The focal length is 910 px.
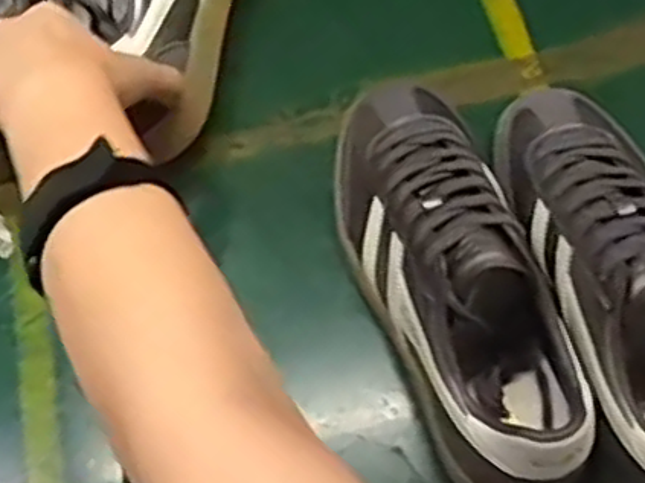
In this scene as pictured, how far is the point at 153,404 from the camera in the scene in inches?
11.45

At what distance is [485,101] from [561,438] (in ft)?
0.924

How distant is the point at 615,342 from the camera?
0.446 metres

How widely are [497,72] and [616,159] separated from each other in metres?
0.134

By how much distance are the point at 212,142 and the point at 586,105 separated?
24.1 cm

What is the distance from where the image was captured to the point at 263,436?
0.941 ft

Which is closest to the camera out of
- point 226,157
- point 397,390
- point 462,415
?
point 462,415

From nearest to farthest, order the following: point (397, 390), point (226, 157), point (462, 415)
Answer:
1. point (462, 415)
2. point (397, 390)
3. point (226, 157)

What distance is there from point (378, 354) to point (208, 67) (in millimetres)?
209

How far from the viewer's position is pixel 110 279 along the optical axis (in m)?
0.320

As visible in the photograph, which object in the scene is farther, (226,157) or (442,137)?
(226,157)

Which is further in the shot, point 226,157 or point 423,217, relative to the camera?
point 226,157

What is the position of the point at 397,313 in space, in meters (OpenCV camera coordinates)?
(0.042, 0.040, 0.504)

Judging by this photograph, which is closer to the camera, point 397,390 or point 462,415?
point 462,415

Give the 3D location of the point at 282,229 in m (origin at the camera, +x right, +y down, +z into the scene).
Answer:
(-0.024, -0.007, 0.584)

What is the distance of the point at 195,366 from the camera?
29.9 centimetres

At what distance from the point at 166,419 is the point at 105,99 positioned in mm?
197

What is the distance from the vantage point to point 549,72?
0.631 meters

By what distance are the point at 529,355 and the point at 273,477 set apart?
0.852 feet

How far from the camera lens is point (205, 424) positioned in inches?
11.17

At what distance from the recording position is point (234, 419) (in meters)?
0.287

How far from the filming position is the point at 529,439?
16.28 inches

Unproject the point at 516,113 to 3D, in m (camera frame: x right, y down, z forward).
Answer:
(0.123, -0.080, 0.574)
